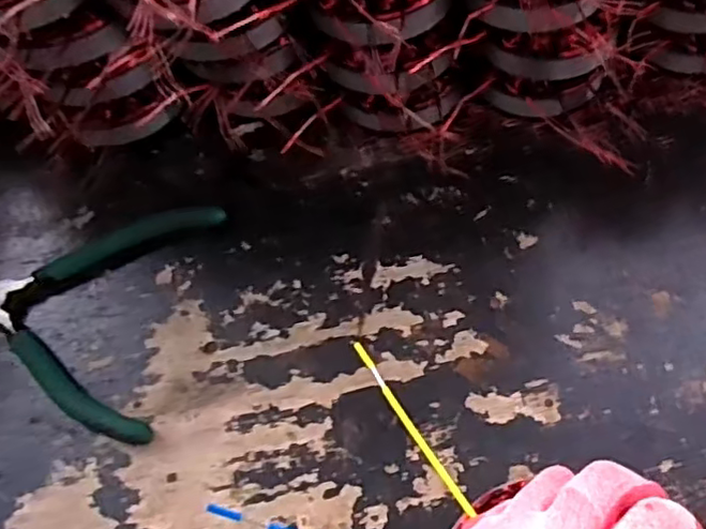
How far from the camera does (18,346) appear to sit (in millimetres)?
395

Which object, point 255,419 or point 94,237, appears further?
point 94,237

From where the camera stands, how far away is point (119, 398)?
37.3cm

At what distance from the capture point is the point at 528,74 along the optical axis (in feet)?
1.220

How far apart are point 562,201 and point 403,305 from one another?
11.4cm

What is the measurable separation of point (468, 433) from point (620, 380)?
82 millimetres

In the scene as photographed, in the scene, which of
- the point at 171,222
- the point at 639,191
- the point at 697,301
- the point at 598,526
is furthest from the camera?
the point at 171,222

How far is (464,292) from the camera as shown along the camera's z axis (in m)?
0.362

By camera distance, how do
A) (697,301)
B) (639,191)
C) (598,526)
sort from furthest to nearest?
1. (639,191)
2. (697,301)
3. (598,526)

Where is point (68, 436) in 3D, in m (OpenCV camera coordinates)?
(-0.136, 0.084, 0.367)

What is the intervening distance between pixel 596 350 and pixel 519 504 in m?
0.116

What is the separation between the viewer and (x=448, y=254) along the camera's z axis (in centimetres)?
37.6

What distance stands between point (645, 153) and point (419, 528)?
248mm

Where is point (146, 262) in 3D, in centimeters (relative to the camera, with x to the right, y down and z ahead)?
(-11.6, -0.3, 41.5)

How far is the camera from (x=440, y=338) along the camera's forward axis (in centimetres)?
35.4

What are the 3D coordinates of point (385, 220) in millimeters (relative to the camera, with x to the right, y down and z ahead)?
(22, -27, 395)

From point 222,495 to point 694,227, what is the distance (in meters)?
0.288

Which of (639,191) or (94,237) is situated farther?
(94,237)

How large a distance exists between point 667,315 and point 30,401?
0.334 meters

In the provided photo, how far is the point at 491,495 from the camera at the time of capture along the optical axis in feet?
0.933

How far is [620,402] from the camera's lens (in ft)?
1.039

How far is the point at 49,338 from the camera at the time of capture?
1.303 ft

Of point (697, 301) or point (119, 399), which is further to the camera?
point (119, 399)
